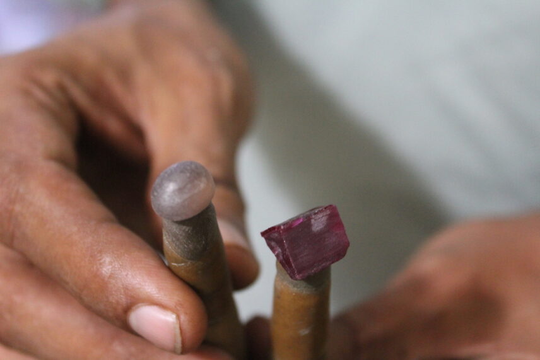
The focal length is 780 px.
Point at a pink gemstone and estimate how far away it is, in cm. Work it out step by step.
Pixel: (308, 241)
Edges: (274, 254), (344, 227)
Apparent size = √((344 - 274)² + (254 - 227)²) = 75 px
Real size ≈ 1.4 cm
Distance from the camera = focal length · real size / apparent size = 780 · 1.4 / 75 = 14.6 cm
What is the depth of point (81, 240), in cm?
17.2
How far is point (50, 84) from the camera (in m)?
0.216
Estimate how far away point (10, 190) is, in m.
0.182
